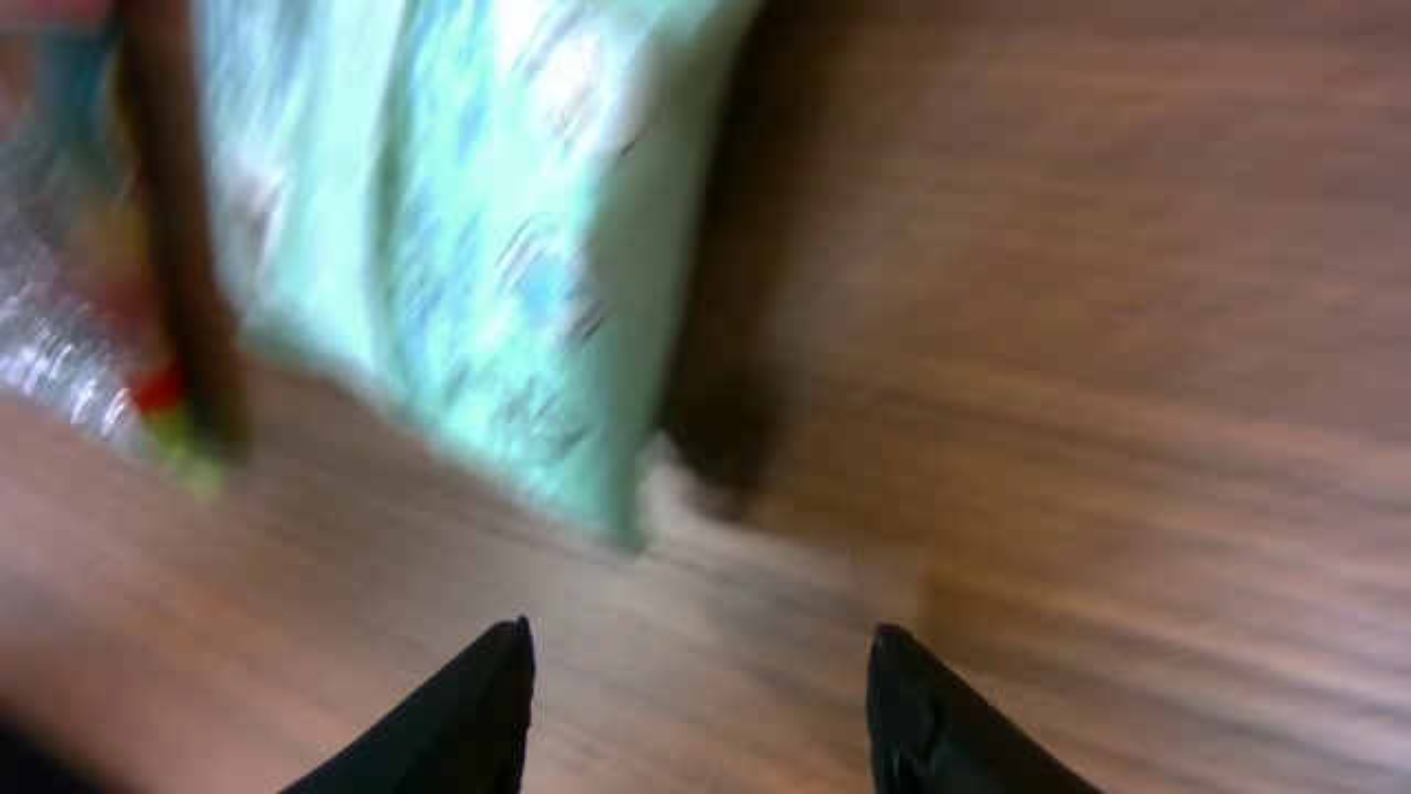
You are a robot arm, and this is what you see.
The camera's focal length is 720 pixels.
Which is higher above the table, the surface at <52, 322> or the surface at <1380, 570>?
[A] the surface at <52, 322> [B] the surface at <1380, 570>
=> A
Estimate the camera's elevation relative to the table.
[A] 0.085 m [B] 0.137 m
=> A
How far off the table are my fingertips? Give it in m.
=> 0.018 m.
